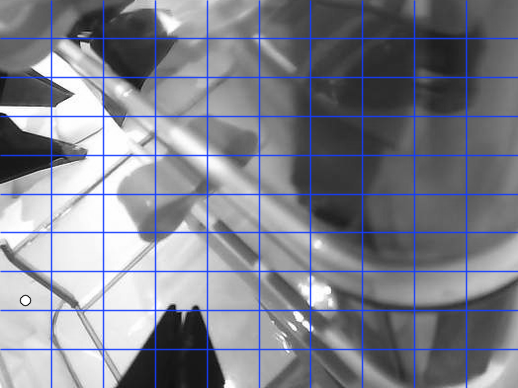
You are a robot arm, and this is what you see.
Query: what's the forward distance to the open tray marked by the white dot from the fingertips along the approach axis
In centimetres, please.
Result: 4.7 cm
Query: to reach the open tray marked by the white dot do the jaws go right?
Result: No
